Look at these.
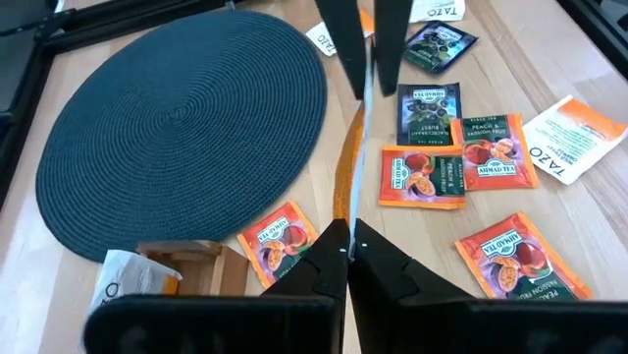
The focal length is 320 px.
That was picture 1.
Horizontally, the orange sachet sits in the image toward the right.
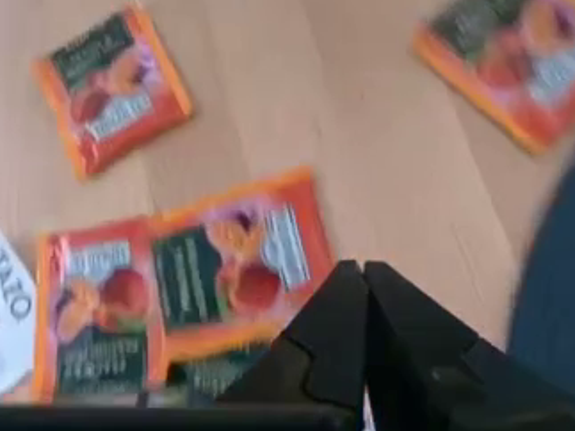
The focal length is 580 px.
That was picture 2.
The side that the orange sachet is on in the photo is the left.
